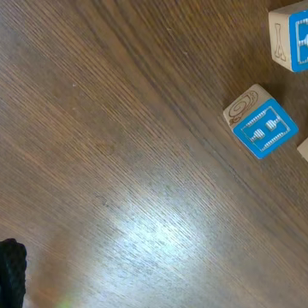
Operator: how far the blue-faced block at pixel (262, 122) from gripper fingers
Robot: 10.5cm
